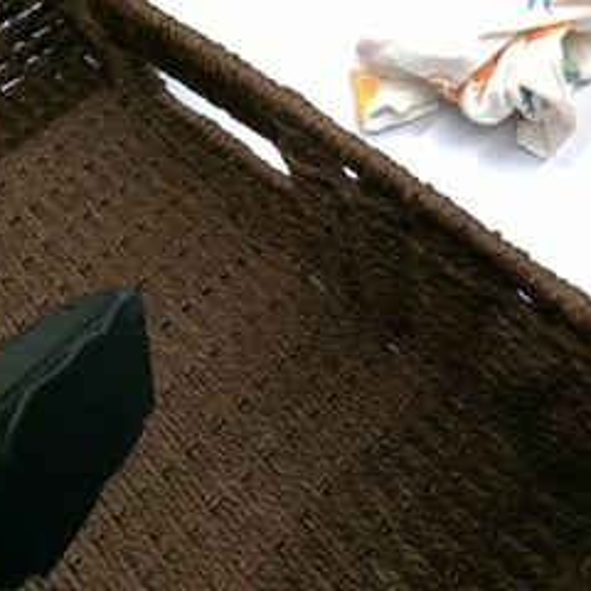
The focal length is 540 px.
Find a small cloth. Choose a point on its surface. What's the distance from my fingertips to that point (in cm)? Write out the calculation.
Where the fingertips would meet: at (415, 331), depth ≈ 11.4 cm
Small cloth: at (501, 57), depth ≈ 23.7 cm
Ahead = object depth - fingertip depth = 23.7 - 11.4 = 12.3 cm
Right of the fingertips ≈ 4.9 cm
Down from the fingertips ≈ -11.4 cm
Total distance = √(ahead² + right² + down²) = √(12.3² + 4.9² + (-11.4)²) = 17.5 cm
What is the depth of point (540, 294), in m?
0.115
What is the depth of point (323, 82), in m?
0.298
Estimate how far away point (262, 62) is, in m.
0.306
